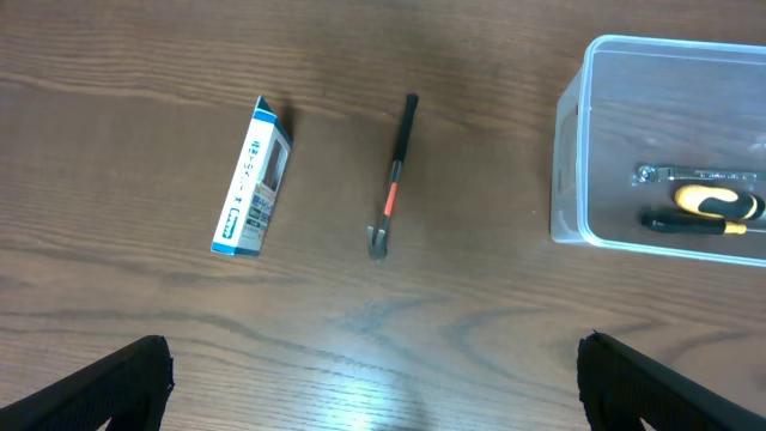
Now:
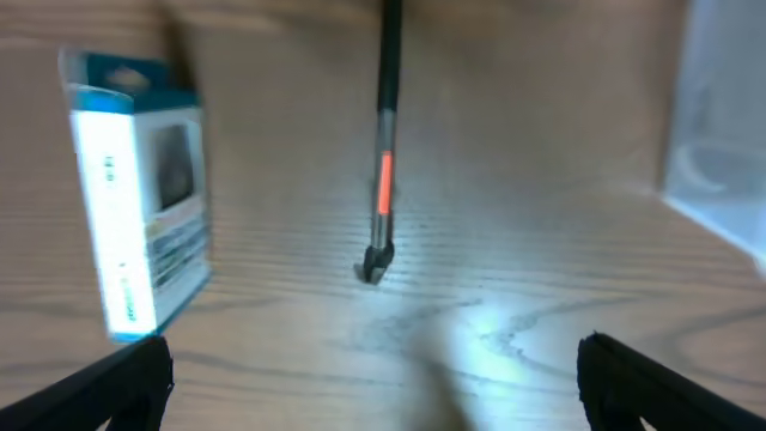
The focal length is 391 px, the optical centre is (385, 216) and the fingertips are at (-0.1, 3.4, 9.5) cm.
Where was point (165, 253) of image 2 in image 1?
[256, 208]
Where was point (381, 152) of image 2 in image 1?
[390, 183]
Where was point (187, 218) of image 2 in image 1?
[268, 200]
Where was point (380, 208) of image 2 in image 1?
[385, 211]
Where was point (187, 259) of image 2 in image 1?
[259, 224]
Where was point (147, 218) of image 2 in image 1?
[259, 180]
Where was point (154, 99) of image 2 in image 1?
[280, 128]
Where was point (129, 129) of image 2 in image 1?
[271, 132]
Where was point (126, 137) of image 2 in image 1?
[268, 134]
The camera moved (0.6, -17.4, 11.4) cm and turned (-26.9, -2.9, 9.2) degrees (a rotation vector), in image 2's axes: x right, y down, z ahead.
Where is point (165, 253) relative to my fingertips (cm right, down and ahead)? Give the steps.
Match in image 1: (256, 208)
Lens distortion: small
Without the rotation = (256, 208) rotated by (26.9, 2.9, -9.2) degrees = (249, 33)
Disparity in y = 33 - 253 = -220 px
Pixels from centre = 33 - 216 = -183 px
Depth = (focal length · move down - pixels from centre · move ahead) / disparity = (391 · (-17.4) - (-183) · 11.4) / (-220) = (-6803.4 - (-2086.2)) / (-220) = -4717.2 / (-220) = 21.4 cm
Right of the camera ≈ -12.2 cm
Down from the camera ≈ 2.0 cm
From the fingertips = (right, down, depth) - fingertips = (-12.2, 2.0, 21.4) - (-0.1, 3.4, 9.5) = (-12.1, -1.4, 11.9) cm
Would closing now pinch that exact spot? no
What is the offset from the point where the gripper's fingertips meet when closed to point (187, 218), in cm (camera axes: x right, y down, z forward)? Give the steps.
Match in image 1: (268, 200)
Lens distortion: small
Without the rotation = (268, 200) rotated by (26.9, 2.9, -9.2) degrees = (259, 21)
Disparity in y = 21 - 218 = -197 px
Pixels from centre = 21 - 216 = -195 px
Depth = (focal length · move down - pixels from centre · move ahead) / disparity = (391 · (-17.4) - (-195) · 11.4) / (-197) = (-6803.4 - (-2223)) / (-197) = -4580.4 / (-197) = 23.3 cm
Right of the camera ≈ -12.0 cm
Down from the camera ≈ 0.1 cm
From the fingertips = (right, down, depth) - fingertips = (-12.0, 0.1, 23.3) - (-0.1, 3.4, 9.5) = (-11.9, -3.3, 13.8) cm
Would closing now pinch that exact spot? no
